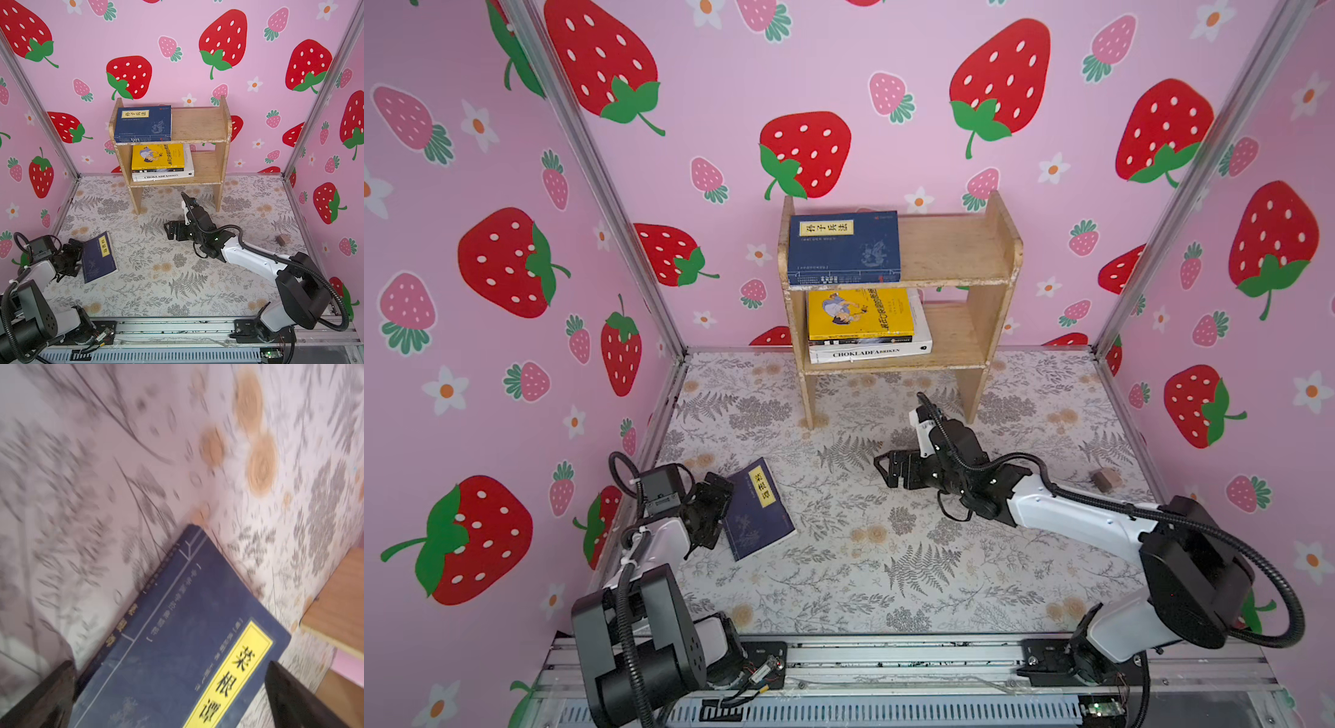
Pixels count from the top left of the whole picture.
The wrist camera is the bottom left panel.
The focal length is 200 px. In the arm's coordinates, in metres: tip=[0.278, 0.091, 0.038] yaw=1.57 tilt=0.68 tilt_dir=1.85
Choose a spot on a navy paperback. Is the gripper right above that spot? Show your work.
Navy paperback: pixel (172, 631)
Spot straight below the gripper: (145, 645)
Gap right in the picture ≈ 0.018 m
Gap up in the picture ≈ 0.001 m
Picture right, in the arm's axes = (cos(yaw), sin(yaw)) = (cos(1.57), sin(1.57)) = (0.001, 1.000)
Picture up, in the arm's axes = (-sin(yaw), cos(yaw)) = (-1.000, 0.001)
Move = gap right × picture right + gap up × picture up = 0.018 × (0.001, 1.000) + 0.001 × (-1.000, 0.001) = (-0.001, 0.018) m
Goal = tip + move = (0.278, 0.091) + (-0.001, 0.018) = (0.277, 0.109) m
Length of the move = √((-0.001)² + 0.018²) = 0.018 m
Lined up (within 0.02 m)? 0.018 < 0.02, so yes
